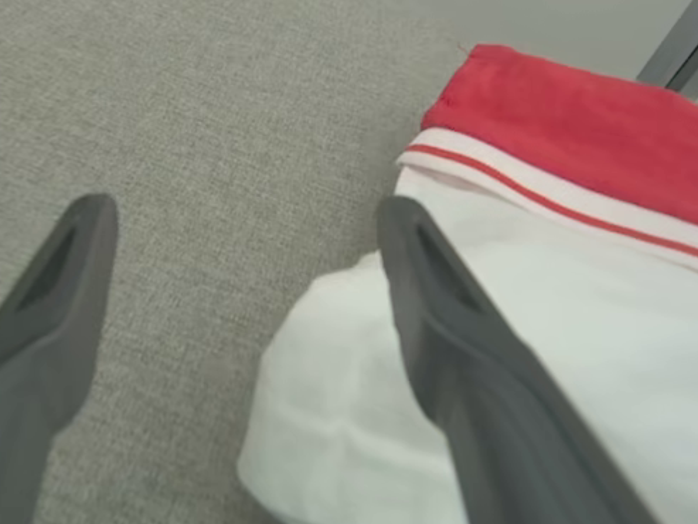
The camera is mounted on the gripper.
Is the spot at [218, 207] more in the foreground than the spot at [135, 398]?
No.
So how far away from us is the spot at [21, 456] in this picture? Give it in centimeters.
About 7 cm from the camera.
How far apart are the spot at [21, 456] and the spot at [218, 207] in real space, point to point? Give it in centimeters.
Somewhere around 14 cm.
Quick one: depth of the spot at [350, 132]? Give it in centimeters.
Around 25 cm.
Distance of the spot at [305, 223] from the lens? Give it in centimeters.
About 21 cm.
